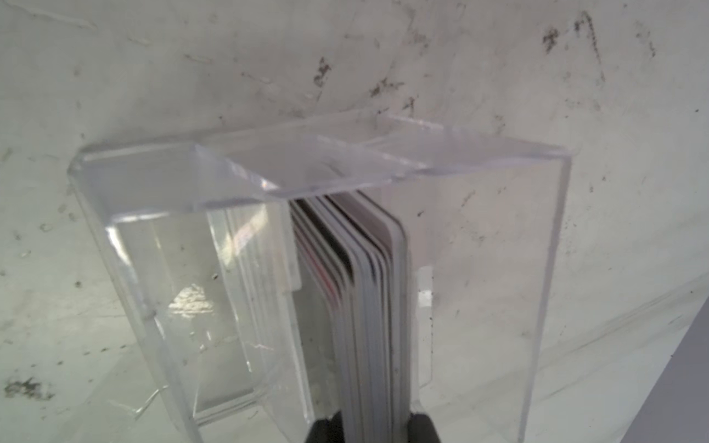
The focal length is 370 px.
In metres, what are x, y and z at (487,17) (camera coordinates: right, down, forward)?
(0.048, -0.069, 0.134)

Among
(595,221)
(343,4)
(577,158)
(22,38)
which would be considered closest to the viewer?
(22,38)

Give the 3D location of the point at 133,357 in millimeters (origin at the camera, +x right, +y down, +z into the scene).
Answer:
(-79, 45, 135)

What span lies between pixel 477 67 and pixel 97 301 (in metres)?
0.15

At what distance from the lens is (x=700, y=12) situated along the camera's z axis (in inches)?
6.68

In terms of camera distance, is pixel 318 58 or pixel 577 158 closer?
pixel 318 58

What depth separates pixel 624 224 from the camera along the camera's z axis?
21.0 cm

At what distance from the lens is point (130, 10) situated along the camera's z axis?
0.325ft

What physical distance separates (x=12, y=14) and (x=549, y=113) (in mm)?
180

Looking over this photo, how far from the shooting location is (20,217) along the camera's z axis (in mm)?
107

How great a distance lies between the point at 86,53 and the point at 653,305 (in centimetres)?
34.0

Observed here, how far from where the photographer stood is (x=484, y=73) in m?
0.14

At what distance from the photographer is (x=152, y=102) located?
4.26 inches

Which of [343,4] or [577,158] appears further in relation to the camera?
[577,158]

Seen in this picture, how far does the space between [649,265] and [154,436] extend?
0.959 feet

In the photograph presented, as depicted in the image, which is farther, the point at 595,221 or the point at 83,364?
the point at 595,221

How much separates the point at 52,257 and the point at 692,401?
0.49 metres

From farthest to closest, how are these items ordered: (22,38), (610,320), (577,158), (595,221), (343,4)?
1. (610,320)
2. (595,221)
3. (577,158)
4. (343,4)
5. (22,38)

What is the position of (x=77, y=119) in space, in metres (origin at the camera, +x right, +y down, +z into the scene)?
(-0.075, -0.026, 0.104)

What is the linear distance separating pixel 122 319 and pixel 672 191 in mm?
286

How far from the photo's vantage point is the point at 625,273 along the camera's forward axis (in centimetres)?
22.9

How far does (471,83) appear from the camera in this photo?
141 mm

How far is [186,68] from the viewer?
108mm
